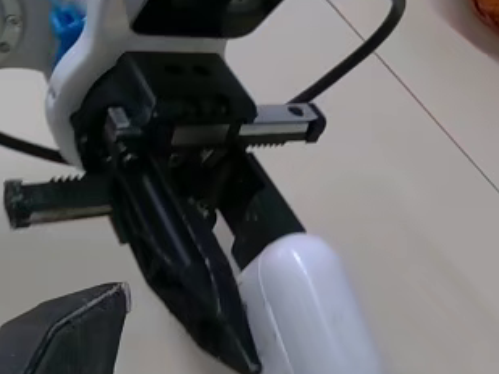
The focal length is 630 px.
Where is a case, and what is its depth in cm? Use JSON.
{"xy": [310, 337], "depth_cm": 15.0}
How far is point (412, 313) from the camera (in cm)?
31.5
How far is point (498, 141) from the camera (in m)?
0.415
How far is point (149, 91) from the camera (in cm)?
18.0
